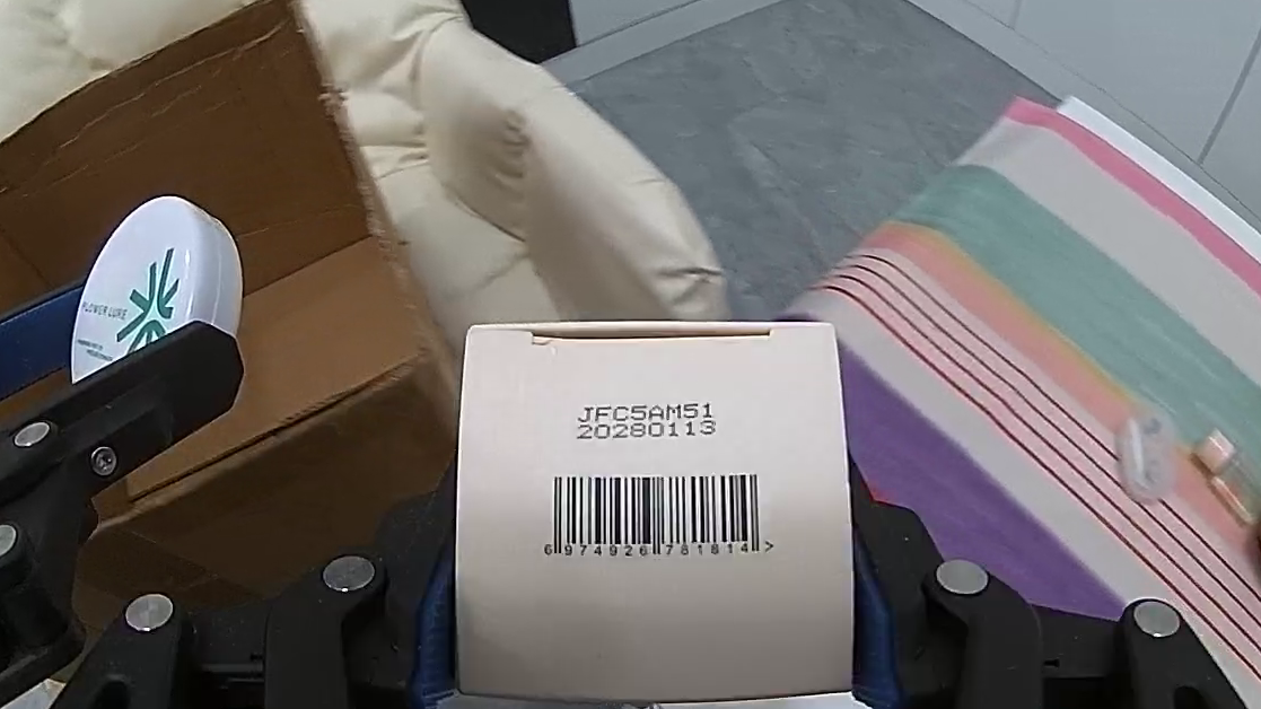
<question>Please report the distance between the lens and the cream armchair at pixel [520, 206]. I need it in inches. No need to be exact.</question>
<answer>18</answer>
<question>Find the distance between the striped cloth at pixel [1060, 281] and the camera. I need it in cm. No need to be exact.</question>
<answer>40</answer>
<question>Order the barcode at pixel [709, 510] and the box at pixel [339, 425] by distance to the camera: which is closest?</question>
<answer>barcode</answer>
